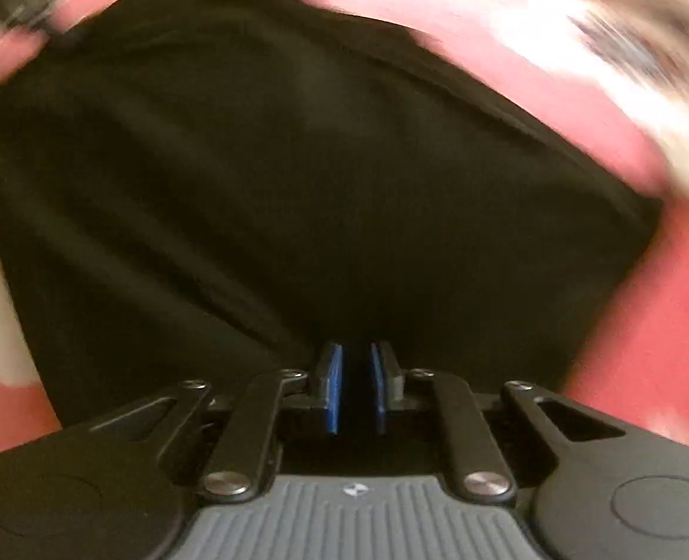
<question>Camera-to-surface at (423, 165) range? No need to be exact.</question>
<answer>about 19 centimetres</answer>
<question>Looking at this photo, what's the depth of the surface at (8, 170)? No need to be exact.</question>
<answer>about 21 centimetres</answer>
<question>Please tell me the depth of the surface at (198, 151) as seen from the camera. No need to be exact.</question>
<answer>about 20 centimetres</answer>
